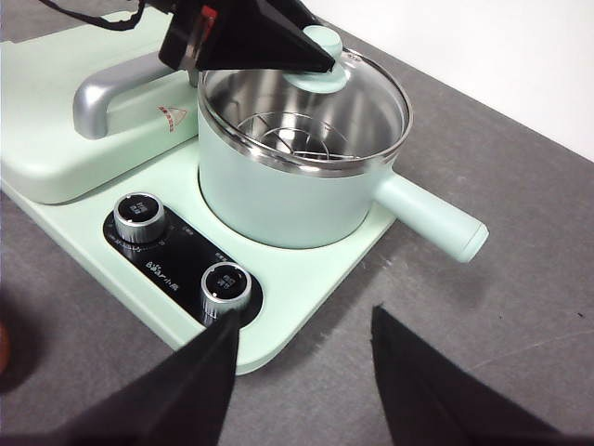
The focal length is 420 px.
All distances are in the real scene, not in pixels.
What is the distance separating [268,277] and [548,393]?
10.00 inches

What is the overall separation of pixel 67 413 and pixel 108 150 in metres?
0.183

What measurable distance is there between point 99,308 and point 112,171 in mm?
106

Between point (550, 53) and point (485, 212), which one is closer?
point (485, 212)

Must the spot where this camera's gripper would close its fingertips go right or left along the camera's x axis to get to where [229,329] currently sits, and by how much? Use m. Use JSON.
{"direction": "left", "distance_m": 0.020}

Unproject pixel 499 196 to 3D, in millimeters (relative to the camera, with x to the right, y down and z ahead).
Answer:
(235, -30, 506)

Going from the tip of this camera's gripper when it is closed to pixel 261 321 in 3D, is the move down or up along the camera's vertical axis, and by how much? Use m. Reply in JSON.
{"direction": "down", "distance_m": 0.037}

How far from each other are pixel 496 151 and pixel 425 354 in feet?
1.776

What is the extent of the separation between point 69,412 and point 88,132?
191 mm

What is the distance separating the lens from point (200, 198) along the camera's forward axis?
1.112 feet

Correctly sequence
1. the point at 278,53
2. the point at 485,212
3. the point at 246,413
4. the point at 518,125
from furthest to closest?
1. the point at 518,125
2. the point at 485,212
3. the point at 246,413
4. the point at 278,53

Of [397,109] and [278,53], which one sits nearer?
[278,53]

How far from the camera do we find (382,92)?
0.333 metres

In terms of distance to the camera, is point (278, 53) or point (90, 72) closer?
point (278, 53)

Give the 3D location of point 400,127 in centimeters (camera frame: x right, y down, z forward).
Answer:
(7.1, -6.9, 30.8)

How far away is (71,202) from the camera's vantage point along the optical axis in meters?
0.311

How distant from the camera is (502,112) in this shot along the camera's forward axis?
25.01 inches

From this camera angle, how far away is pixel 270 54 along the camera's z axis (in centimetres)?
26.1

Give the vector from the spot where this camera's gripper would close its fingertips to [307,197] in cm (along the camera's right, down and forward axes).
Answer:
(0.1, -4.6, 15.6)

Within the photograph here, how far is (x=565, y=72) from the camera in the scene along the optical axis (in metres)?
0.563

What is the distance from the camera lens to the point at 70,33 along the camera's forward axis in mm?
399

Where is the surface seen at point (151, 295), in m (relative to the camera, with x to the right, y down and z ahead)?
(-0.101, 0.049, 0.277)

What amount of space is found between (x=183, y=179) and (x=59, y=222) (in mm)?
95

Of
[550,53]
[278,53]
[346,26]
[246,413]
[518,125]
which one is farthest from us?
[346,26]

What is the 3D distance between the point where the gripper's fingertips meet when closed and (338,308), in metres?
0.246

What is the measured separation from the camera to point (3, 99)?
31.9cm

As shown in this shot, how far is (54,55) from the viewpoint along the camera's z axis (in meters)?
0.369
